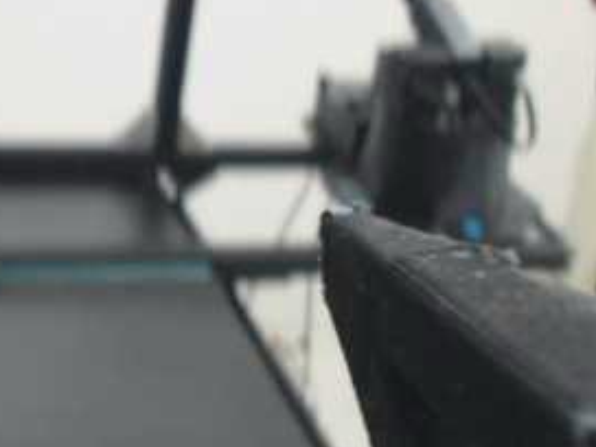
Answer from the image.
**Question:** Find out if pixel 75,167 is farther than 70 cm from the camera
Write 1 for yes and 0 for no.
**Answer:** 1

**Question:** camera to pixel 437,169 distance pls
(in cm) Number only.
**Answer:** 96.8

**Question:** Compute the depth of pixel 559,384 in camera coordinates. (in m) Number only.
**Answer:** 0.109

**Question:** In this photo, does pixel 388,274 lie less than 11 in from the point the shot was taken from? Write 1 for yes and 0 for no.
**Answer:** 1

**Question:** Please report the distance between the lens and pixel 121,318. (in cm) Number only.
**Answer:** 84.2

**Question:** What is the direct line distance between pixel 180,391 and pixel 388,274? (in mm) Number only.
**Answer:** 651

